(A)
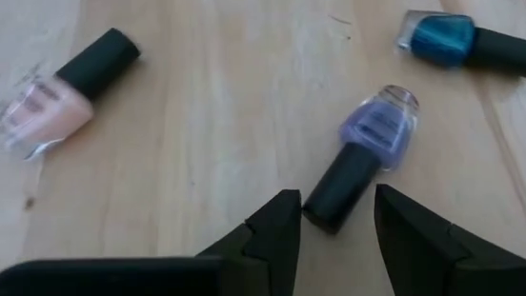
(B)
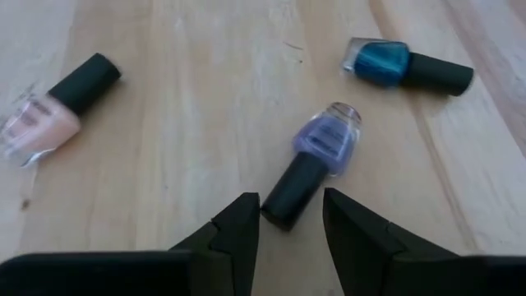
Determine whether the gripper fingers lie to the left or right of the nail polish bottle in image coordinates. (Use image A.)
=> Right
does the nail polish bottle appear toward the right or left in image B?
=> Left
